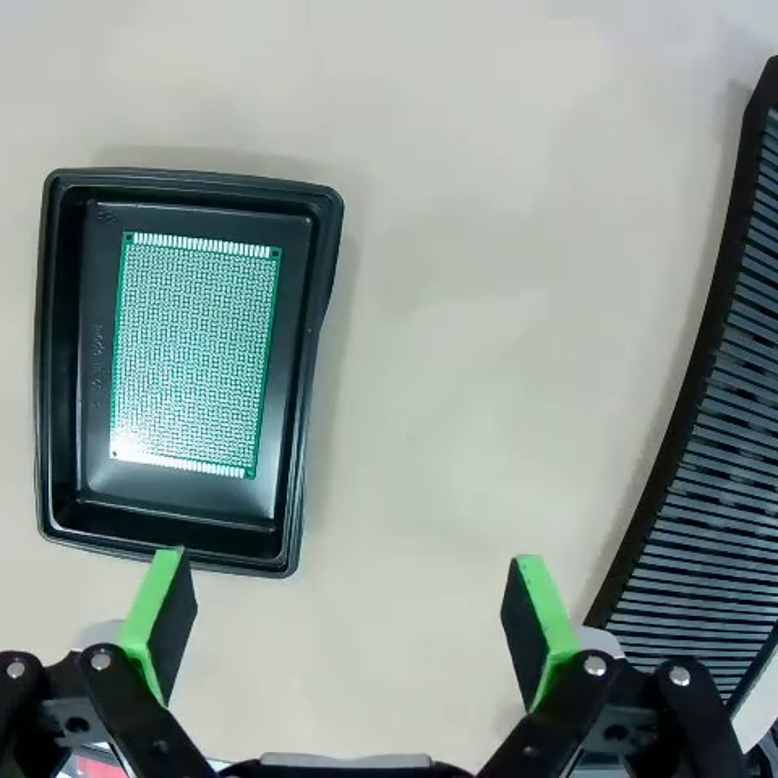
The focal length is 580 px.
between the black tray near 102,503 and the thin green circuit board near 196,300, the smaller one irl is the thin green circuit board.
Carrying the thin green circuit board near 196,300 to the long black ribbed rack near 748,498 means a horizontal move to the right in the frame.
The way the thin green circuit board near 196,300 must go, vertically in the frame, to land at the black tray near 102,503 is down.
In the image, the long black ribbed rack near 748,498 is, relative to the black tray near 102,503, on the right.
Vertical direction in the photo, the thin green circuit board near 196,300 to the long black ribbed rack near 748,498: down.
